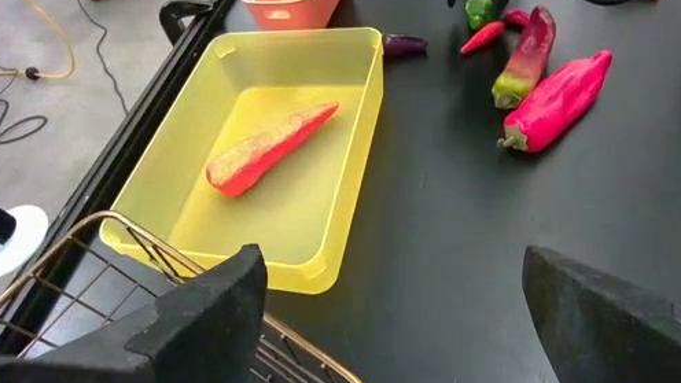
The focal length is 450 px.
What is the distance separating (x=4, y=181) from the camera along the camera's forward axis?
195.8cm

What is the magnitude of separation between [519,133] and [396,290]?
0.163m

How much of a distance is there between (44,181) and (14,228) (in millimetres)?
348

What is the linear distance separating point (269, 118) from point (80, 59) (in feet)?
7.931

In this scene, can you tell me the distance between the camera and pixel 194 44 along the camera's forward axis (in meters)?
0.580

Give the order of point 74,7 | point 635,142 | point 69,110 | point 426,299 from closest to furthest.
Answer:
point 426,299
point 635,142
point 69,110
point 74,7

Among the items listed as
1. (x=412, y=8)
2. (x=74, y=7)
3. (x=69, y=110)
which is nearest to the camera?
(x=412, y=8)

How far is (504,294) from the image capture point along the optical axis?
12.53 inches

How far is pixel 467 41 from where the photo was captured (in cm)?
48.1

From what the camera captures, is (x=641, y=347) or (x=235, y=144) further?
(x=235, y=144)

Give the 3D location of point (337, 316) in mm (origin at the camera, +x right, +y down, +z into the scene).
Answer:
(-2, 94, 338)

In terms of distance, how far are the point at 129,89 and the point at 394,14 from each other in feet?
6.356

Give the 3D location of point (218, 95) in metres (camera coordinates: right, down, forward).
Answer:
(-0.129, -0.103, 0.477)

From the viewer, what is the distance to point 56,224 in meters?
0.434

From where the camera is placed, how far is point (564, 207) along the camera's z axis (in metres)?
0.345

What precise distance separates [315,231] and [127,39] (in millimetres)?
2483

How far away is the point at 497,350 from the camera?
0.977 feet

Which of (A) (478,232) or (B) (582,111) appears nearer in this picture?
(A) (478,232)

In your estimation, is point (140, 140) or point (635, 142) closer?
point (635, 142)

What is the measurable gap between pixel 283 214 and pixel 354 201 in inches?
2.68

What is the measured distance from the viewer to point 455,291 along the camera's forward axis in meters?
0.328

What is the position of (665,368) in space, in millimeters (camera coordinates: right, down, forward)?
(47, 26, 62)

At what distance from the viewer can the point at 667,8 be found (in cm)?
44.0
